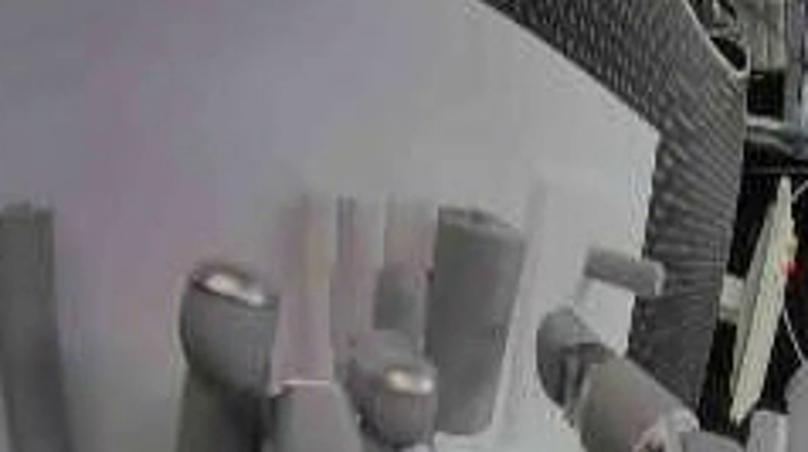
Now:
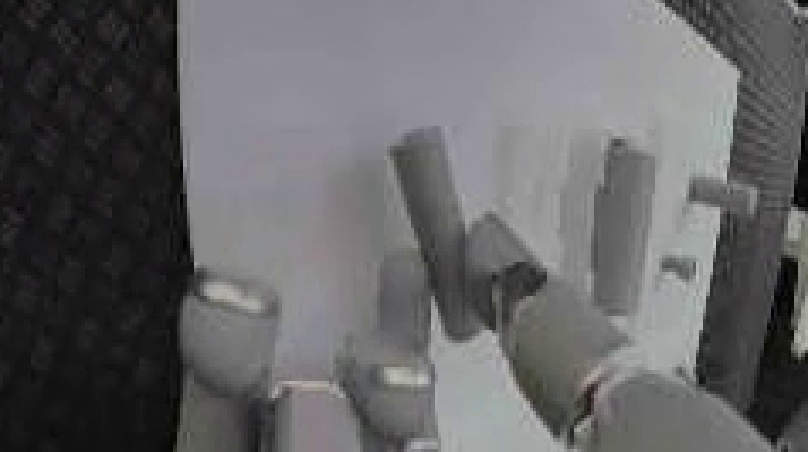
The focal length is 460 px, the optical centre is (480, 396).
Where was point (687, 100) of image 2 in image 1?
[589, 165]
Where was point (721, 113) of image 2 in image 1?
[638, 183]
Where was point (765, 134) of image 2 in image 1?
[698, 203]
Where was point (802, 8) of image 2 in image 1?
[739, 73]
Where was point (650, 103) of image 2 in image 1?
[534, 169]
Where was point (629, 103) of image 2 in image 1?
[503, 169]
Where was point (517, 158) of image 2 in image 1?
[329, 242]
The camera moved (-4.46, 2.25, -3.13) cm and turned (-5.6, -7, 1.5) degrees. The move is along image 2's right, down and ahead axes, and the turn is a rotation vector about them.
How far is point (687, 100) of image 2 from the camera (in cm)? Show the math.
In image 1: (589, 165)
Lens distortion: too large to triangulate
Depth by eye: about 24.6 cm
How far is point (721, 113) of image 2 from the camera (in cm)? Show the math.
In image 1: (638, 183)
Lens distortion: too large to triangulate
Depth by eye: about 29.6 cm
